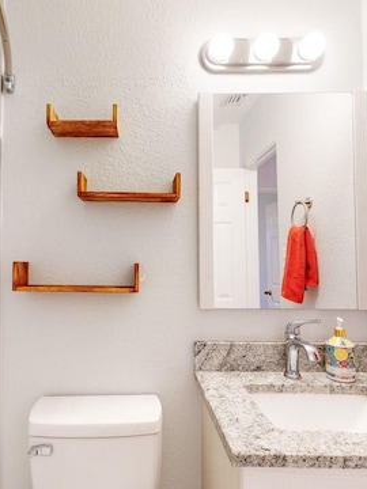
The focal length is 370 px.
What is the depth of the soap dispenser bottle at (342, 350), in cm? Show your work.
Edges: (338, 316), (341, 382)
True span ≈ 20.7 cm
Apparent span = sqrt((341 - 338)^2 + (382 - 316)^2) = 66 px
Depth = focal length * true span / apparent span = 370 * 20.7 / 66 = 116.0 cm
